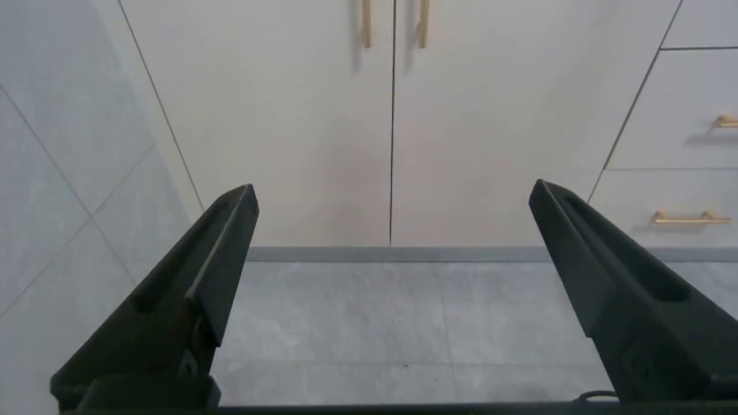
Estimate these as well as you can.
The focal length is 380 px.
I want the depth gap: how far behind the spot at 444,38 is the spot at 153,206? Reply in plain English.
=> Depth difference is 4.7 inches.
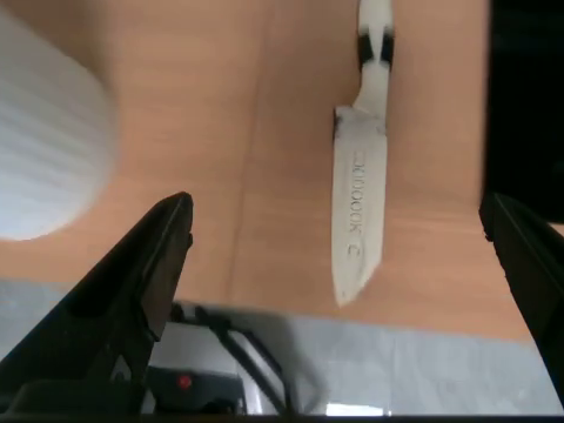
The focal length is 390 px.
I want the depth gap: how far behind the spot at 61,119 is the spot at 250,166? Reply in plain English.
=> Depth difference is 2.3 inches.
